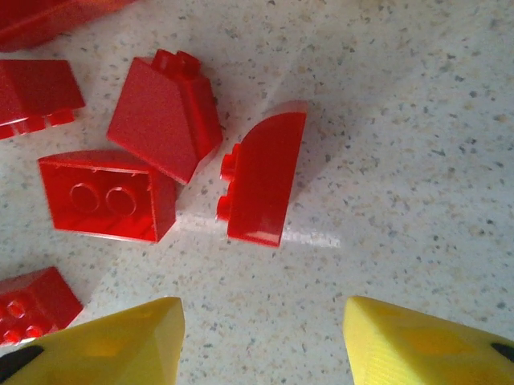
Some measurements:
Operator: If the picture were mirrored horizontally, on which side of the red curved brick at (259, 184) would the flat red brick at (100, 196) show up, right or left?
Robot: right
Operator: Would a gripper moving from the red curved brick at (259, 184) to the sloped red brick at (165, 115) need to go rightward in the frame?
Robot: no
Operator: Rotating the image by a full turn, which half holds the flat red brick at (100, 196), left or right?
Robot: left
